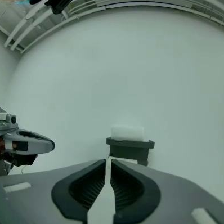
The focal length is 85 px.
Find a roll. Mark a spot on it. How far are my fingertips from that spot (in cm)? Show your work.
Where the fingertips would meet: pixel (104, 158), depth ≈ 10.7 cm
Roll: pixel (127, 132), depth ≈ 26.5 cm
Forward = object depth − fingertip depth = 26.5 − 10.7 = 15.8 cm
Right of the fingertips ≈ 6.3 cm
Down from the fingertips ≈ -1.0 cm
Total distance = √(forward² + right² + down²) = √(15.8² + 6.3² + (-1.0)²) = 17.0 cm
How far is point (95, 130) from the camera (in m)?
0.383
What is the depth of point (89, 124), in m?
0.395
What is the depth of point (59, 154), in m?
0.402
